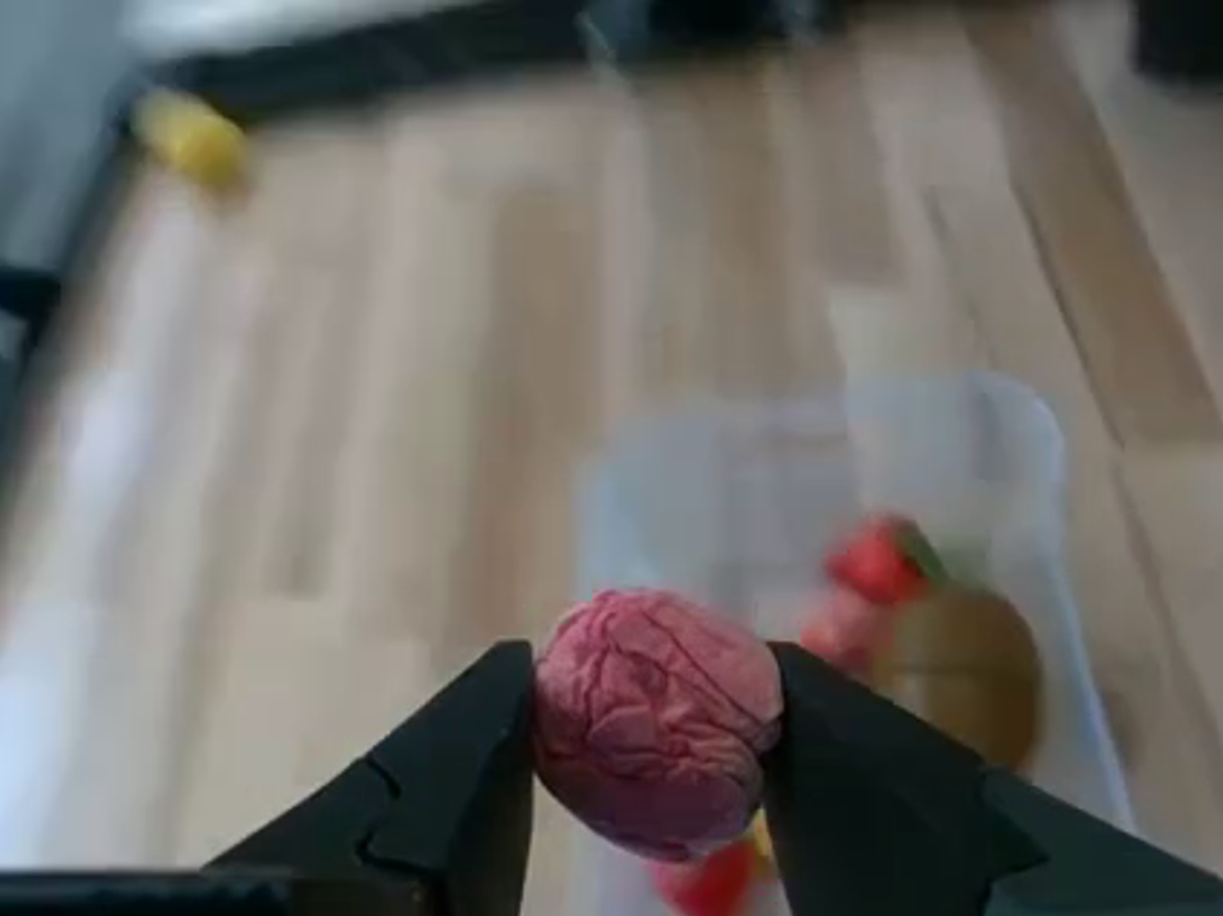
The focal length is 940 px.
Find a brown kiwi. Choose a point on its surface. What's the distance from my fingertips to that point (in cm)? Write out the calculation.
Where the fingertips would meet: at (664, 693), depth ≈ 11.0 cm
Brown kiwi: at (958, 668), depth ≈ 26.5 cm
Forward = object depth − fingertip depth = 26.5 − 11.0 = 15.5 cm
Right of the fingertips ≈ 9.8 cm
Down from the fingertips ≈ 2.0 cm
Total distance = √(forward² + right² + down²) = √(15.5² + 9.8² + 2.0²) = 18.4 cm
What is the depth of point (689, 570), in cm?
35.5
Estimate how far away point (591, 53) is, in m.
0.523
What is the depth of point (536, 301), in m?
0.443
